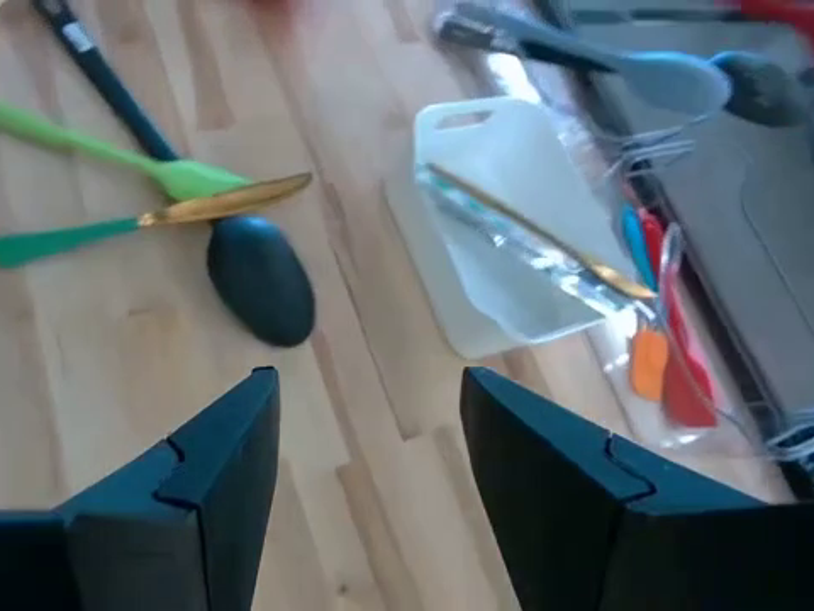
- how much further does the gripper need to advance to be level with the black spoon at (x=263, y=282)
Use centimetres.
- 28.2 centimetres.
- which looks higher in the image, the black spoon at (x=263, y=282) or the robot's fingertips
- The black spoon at (x=263, y=282).
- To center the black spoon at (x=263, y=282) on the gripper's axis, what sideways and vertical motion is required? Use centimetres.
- Left by 6.0 centimetres, then down by 7.2 centimetres.
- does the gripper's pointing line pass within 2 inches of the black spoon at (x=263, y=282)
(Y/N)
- N.
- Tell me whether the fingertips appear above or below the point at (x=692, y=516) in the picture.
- Above.
